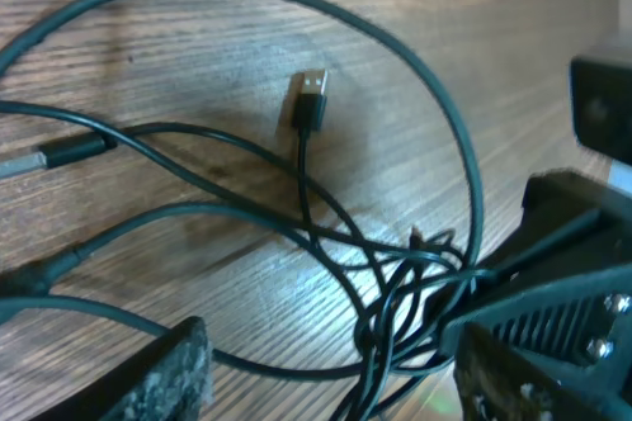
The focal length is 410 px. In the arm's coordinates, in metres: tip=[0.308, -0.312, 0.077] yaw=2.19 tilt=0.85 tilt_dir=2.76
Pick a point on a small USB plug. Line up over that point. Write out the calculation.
Small USB plug: pixel (310, 102)
Spot straight below the gripper: (175, 271)
Gap right in the image ≈ 0.059 m
Gap up in the image ≈ 0.073 m
Image right, in the arm's axes = (cos(yaw), sin(yaw)) = (cos(2.19), sin(2.19)) = (-0.580, 0.814)
Image up, in the arm's axes = (-sin(yaw), cos(yaw)) = (-0.814, -0.580)
Move = gap right × image right + gap up × image up = 0.059 × (-0.580, 0.814) + 0.073 × (-0.814, -0.580) = (-0.094, 0.006) m
Goal = tip + move = (0.308, -0.312) + (-0.094, 0.006) = (0.214, -0.306) m
Length of the move = √((-0.094)² + 0.006²) = 0.094 m
Lined up to begin with (within 0.02 m)? 0.094 ≥ 0.02, so no
